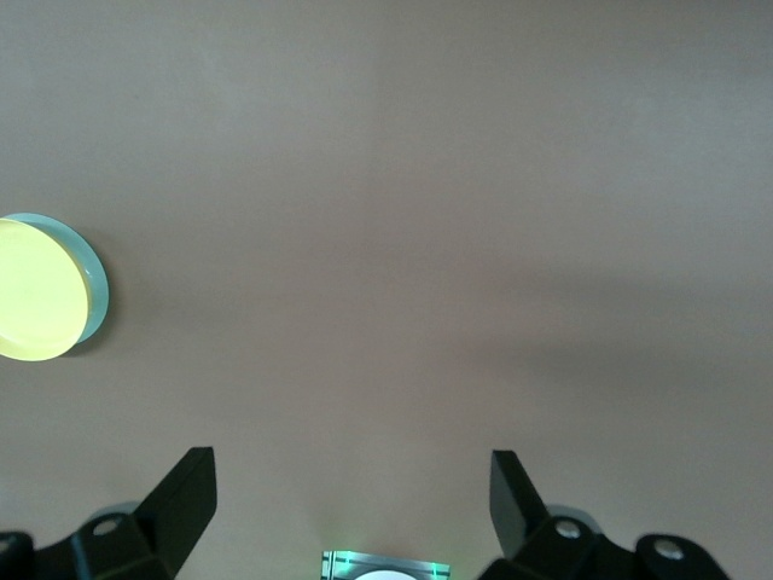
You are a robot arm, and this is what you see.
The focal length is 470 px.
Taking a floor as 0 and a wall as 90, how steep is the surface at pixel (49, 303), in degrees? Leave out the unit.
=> 3
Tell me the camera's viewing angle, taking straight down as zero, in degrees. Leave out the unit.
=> 16
